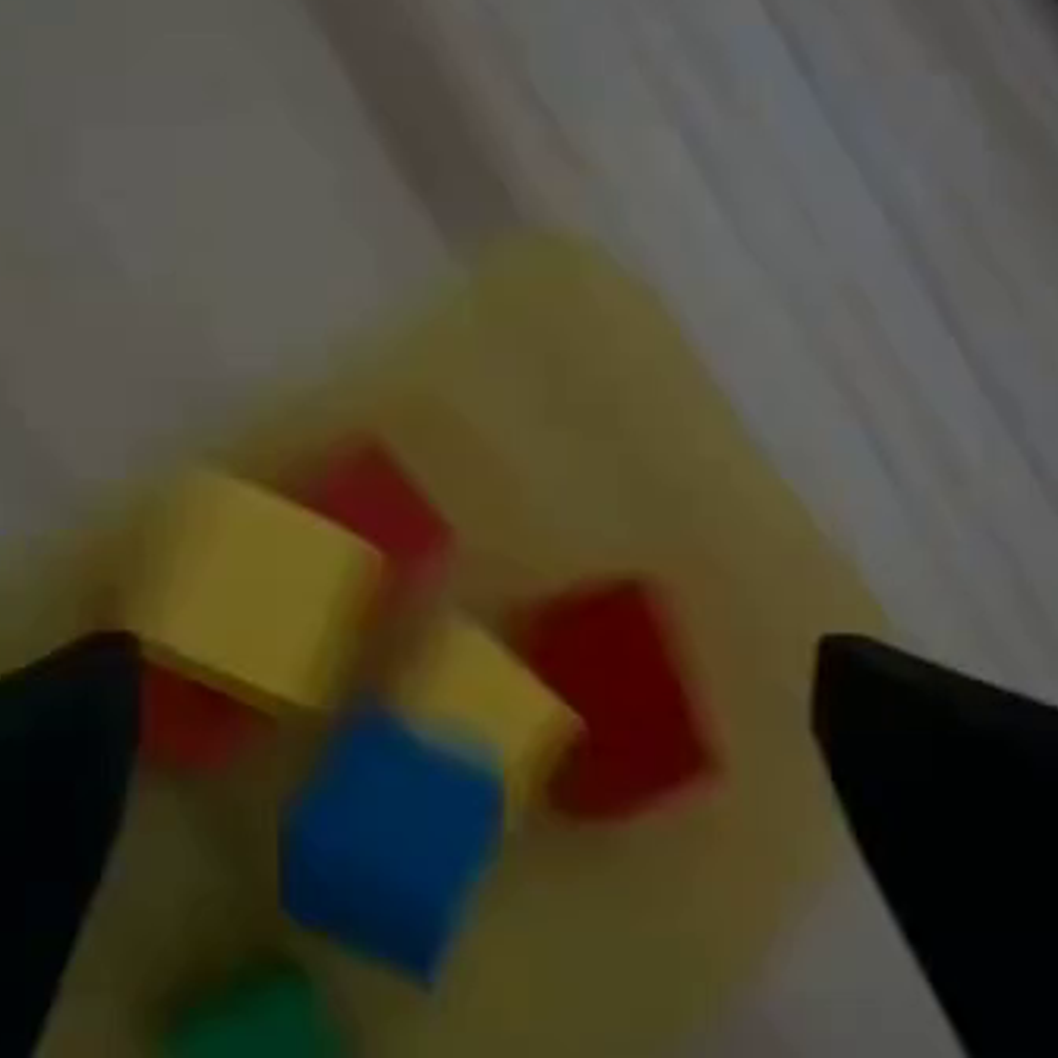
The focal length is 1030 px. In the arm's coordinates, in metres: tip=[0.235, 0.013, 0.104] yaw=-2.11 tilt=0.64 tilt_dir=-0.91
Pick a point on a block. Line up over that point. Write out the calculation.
Block: at (395, 817)
Going straight down, the gripper lands at: (341, 694)
Gap right in the image ≈ 0.010 m
Gap up in the image ≈ -0.021 m
Image right, in the arm's axes = (cos(yaw), sin(yaw)) = (cos(-2.11), sin(-2.11)) = (-0.513, -0.858)
Image up, in the arm's axes = (-sin(yaw), cos(yaw)) = (0.858, -0.513)
Move = gap right × image right + gap up × image up = 0.010 × (-0.513, -0.858) + (-0.021) × (0.858, -0.513) = (-0.023, 0.002) m
Goal = tip + move = (0.235, 0.013) + (-0.023, 0.002) = (0.212, 0.015) m
Length of the move = √((-0.023)² + 0.002²) = 0.023 m
Lined up already (within 0.02 m)? 0.023 ≥ 0.02, so no
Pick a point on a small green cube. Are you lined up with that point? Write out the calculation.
Small green cube: at (256, 1012)
Going straight down, the gripper lands at: (341, 694)
Gap right in the image ≈ -0.010 m
Gap up in the image ≈ -0.055 m
Image right, in the arm's axes = (cos(yaw), sin(yaw)) = (cos(-2.11), sin(-2.11)) = (-0.513, -0.858)
Image up, in the arm's axes = (-sin(yaw), cos(yaw)) = (0.858, -0.513)
Move = gap right × image right + gap up × image up = -0.010 × (-0.513, -0.858) + (-0.055) × (0.858, -0.513) = (-0.042, 0.037) m
Goal = tip + move = (0.235, 0.013) + (-0.042, 0.037) = (0.193, 0.050) m
Length of the move = √((-0.042)² + 0.037²) = 0.056 m
Lined up (within 0.02 m)? 0.056 ≥ 0.02, so no
